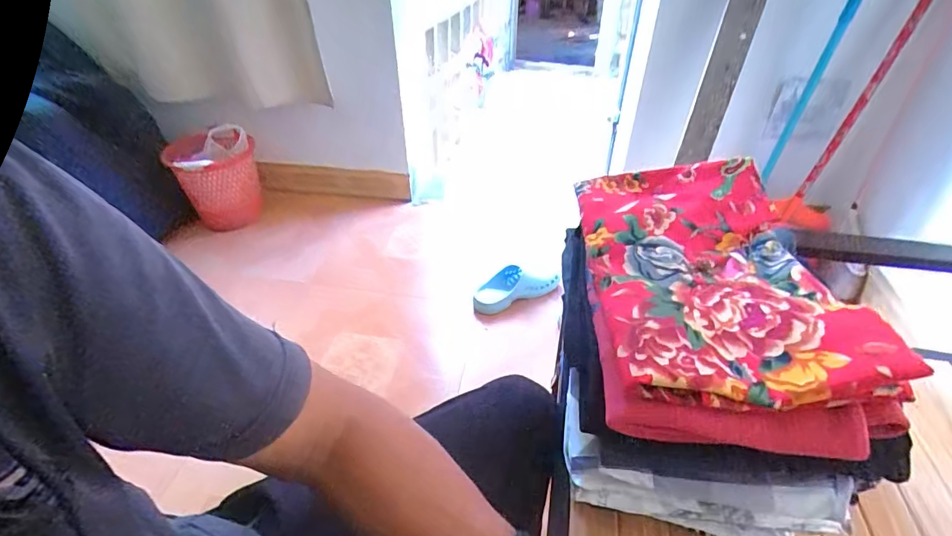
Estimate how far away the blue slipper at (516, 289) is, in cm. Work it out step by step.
Edge pixels: (473, 307), (558, 274)
Actual size parallel to the image plane ≈ 25.6 cm
Size in pixels = √((558 - 473)² + (307 - 274)²) = 91 px
Focal length ≈ 460 px
Distance from the camera = focal length × actual size / size in pixels = 460 × 25.6 / 91 = 129.4 cm
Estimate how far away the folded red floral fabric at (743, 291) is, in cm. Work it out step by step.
Edge pixels: (622, 367), (933, 369)
Actual size parallel to the image plane ≈ 29.6 cm
Size in pixels = √((933 - 622)² + (369 - 367)²) = 311 px
Distance from the camera = focal length × actual size / size in pixels = 460 × 29.6 / 311 = 43.8 cm
